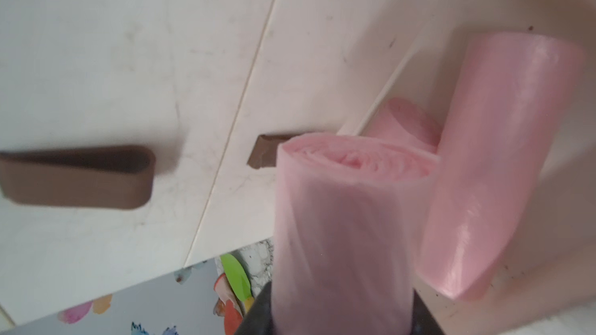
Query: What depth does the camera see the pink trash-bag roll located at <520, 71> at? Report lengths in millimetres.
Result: 121 mm
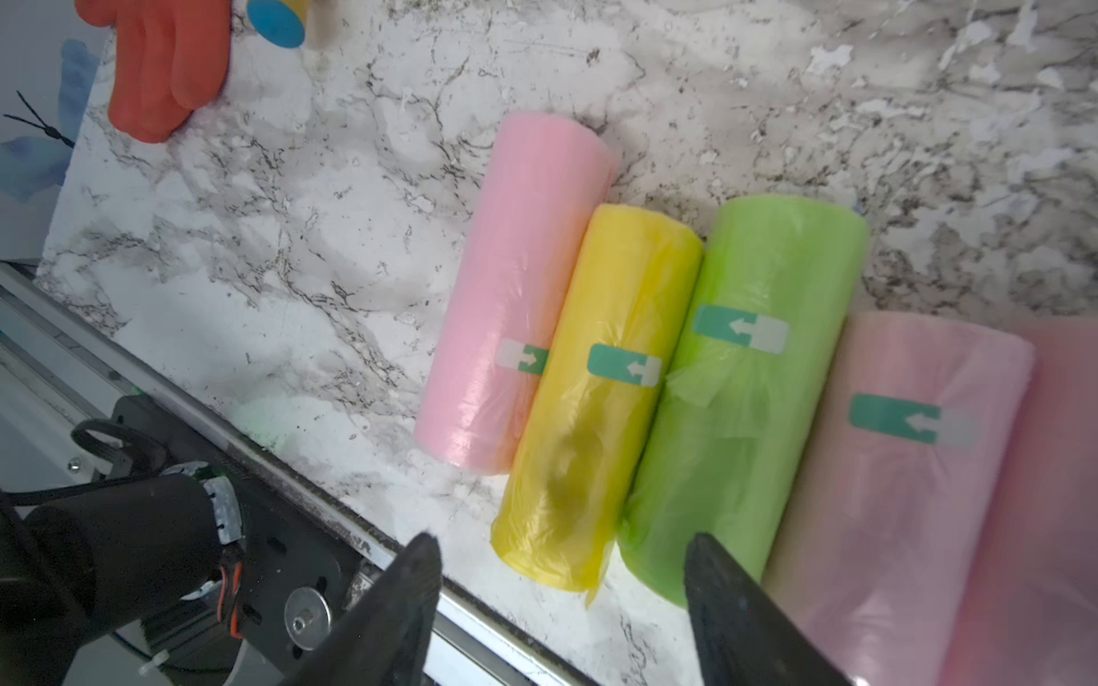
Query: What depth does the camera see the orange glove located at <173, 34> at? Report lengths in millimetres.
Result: 237 mm
